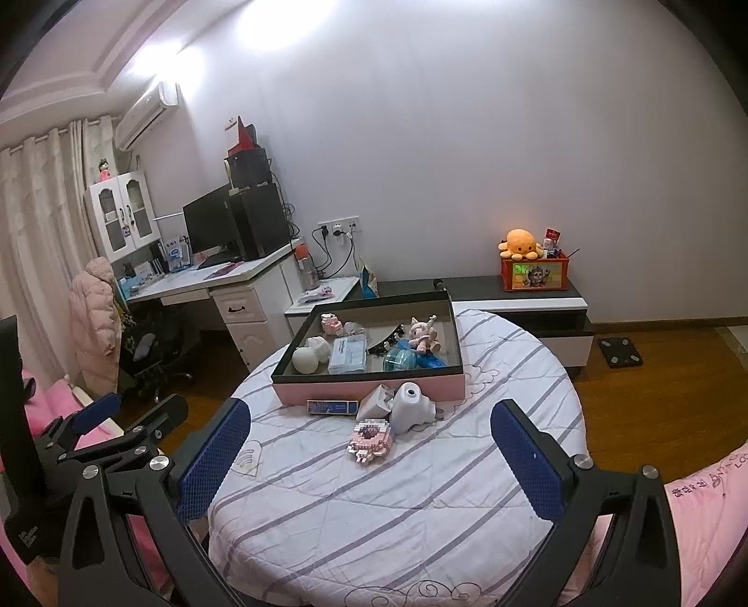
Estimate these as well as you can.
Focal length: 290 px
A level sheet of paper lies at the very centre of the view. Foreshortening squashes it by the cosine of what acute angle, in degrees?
64°

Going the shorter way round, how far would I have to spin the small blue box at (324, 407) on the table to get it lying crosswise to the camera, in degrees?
8°

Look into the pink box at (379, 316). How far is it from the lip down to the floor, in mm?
49 mm

